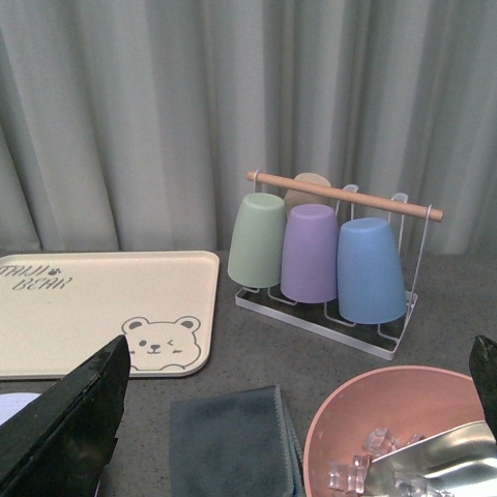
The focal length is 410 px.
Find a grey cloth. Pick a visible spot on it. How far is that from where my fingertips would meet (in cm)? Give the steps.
Where the fingertips would meet: pixel (289, 346), depth ≈ 10.0 cm
Grey cloth: pixel (234, 445), depth ≈ 39.6 cm
Ahead = object depth - fingertip depth = 39.6 - 10.0 = 29.6 cm
Right of the fingertips ≈ -3.0 cm
Down from the fingertips ≈ 16.3 cm
Straight-line distance = √(ahead² + right² + down²) = √(29.6² + (-3.0)² + 16.3²) = 33.9 cm
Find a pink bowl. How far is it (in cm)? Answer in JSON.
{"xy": [405, 399], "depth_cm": 36.8}
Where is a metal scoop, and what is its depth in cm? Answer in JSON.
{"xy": [448, 470], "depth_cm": 31.2}
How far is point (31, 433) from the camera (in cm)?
6.8
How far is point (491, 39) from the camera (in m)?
0.583
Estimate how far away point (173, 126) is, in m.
0.627
